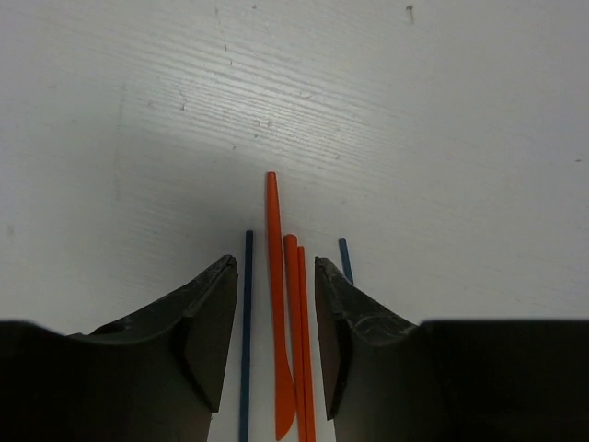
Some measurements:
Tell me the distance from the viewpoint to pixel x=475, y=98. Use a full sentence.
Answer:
Along the camera's viewing axis, pixel x=475, y=98 is 22.2cm out.
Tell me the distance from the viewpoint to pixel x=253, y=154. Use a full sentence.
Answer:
Along the camera's viewing axis, pixel x=253, y=154 is 21.2cm out.
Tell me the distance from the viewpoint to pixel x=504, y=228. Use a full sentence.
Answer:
Along the camera's viewing axis, pixel x=504, y=228 is 24.3cm out.
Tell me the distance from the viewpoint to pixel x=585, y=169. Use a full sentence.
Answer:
Along the camera's viewing axis, pixel x=585, y=169 is 24.2cm out.
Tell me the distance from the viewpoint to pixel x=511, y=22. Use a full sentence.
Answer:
Along the camera's viewing axis, pixel x=511, y=22 is 21.5cm out.
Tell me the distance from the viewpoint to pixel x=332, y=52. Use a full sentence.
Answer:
Along the camera's viewing axis, pixel x=332, y=52 is 20.6cm out.
